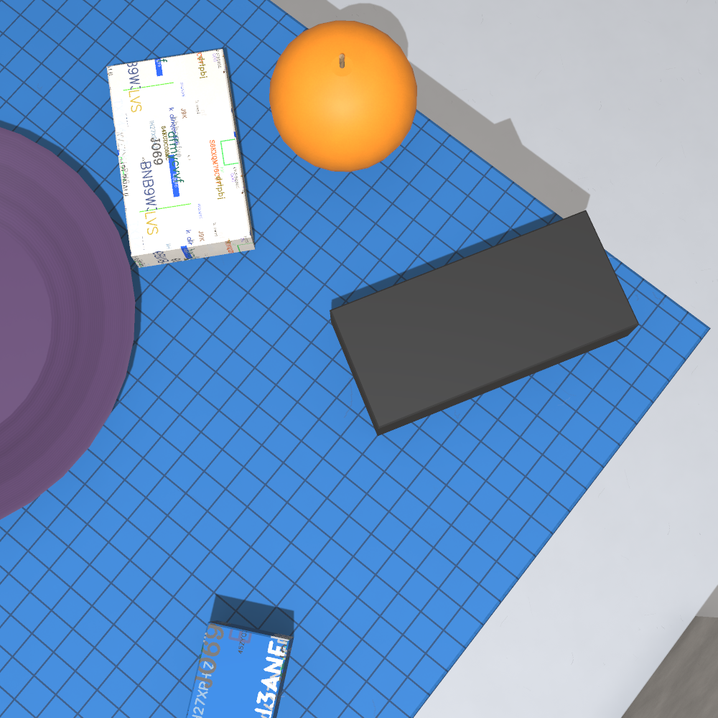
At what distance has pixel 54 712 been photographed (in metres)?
0.57

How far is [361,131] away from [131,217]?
12.9cm

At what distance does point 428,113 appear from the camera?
153.5 cm

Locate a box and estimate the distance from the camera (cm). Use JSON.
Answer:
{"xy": [179, 159], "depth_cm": 60.2}

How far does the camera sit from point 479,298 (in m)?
0.58

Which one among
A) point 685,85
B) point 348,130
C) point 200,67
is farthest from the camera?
point 685,85

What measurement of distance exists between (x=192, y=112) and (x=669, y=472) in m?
1.00

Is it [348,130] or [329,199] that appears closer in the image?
[348,130]

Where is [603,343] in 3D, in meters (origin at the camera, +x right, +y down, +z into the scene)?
(0.128, -0.008, 0.595)

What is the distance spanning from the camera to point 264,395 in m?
0.60

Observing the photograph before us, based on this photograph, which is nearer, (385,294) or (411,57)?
(385,294)

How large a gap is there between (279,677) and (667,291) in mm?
1071

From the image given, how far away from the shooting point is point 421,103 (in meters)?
1.54

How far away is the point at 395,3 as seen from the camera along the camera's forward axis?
5.144ft

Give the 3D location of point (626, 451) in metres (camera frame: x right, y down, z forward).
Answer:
(0.338, 0.117, 1.441)

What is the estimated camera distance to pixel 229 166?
601mm

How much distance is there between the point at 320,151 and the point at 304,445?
0.496ft

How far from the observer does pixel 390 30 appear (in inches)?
61.40
